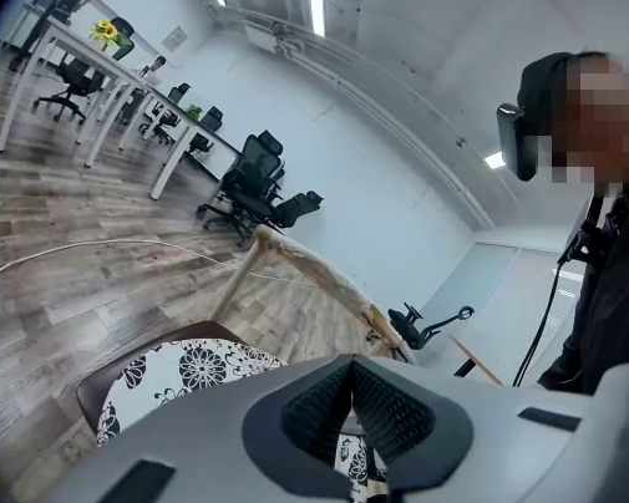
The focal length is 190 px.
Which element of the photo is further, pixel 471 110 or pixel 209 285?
pixel 471 110

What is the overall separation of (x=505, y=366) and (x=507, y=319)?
597mm

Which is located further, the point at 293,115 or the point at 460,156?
the point at 293,115

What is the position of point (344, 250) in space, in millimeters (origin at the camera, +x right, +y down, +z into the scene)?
(531, -13, 3342)

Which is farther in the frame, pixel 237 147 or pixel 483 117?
pixel 237 147

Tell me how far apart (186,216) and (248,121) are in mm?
2743

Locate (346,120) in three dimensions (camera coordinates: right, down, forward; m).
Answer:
(0.525, -2.498, 3.141)

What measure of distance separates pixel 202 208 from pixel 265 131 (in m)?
1.110

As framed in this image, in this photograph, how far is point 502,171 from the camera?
218.6 centimetres

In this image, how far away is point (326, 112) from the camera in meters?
3.167

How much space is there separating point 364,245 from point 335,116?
2536 millimetres

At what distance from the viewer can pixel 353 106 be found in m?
3.105

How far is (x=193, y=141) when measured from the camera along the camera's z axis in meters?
3.104

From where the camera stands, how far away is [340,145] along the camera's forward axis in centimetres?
319.1

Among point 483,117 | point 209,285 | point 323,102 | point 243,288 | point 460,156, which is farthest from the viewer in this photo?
point 323,102

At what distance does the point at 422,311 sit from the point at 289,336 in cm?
283.5

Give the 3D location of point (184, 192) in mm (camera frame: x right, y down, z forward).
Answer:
(-1584, -715, 2095)

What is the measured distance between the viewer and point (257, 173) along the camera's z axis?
85.19 inches

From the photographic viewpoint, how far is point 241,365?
32.3cm

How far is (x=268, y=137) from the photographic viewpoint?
80.53 inches

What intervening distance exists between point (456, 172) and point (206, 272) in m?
4.213

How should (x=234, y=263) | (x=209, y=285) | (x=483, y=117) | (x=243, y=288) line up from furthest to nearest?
(x=483, y=117) → (x=234, y=263) → (x=243, y=288) → (x=209, y=285)

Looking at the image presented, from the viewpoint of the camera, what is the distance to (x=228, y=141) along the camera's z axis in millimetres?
3394
